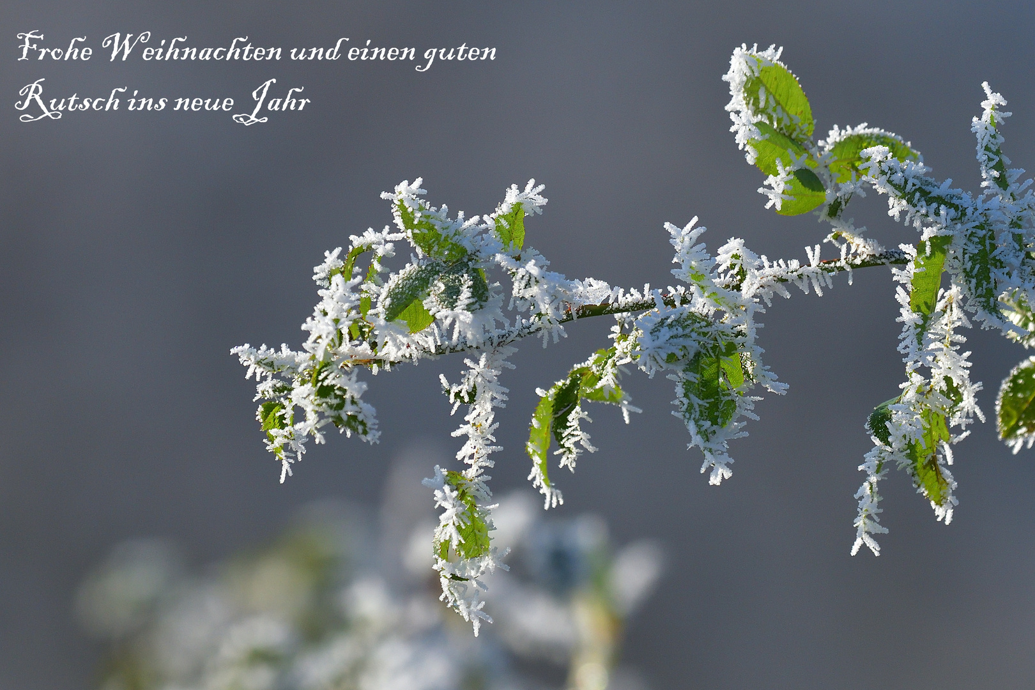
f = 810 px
The green leaf near (714, 384) lies at a distance from the small green leaflet near (567, 406) of about 0.023 m.
distance from the spot at (808, 275) to the spot at (447, 251) is roughly 0.058 m
The green leaf near (714, 384) has a depth from the camera of 0.126 m.
The camera is separated from the small green leaflet near (567, 406) by 0.130 m.
The spot at (808, 275) has a depth from the camera of 0.128 m.
